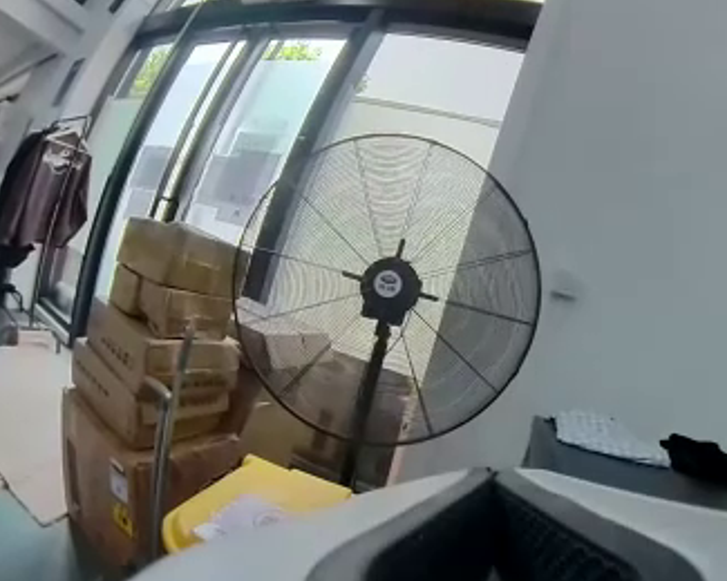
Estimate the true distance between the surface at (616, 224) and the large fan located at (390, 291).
~84.1 centimeters.
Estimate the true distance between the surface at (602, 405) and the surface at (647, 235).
~63.7 centimeters.
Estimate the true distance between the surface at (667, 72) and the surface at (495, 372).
~146.0 centimeters.
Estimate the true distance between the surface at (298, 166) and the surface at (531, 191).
~76.5 centimeters.
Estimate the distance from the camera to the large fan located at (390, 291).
~78.1 centimeters.
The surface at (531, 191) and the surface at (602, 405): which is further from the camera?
The surface at (531, 191).
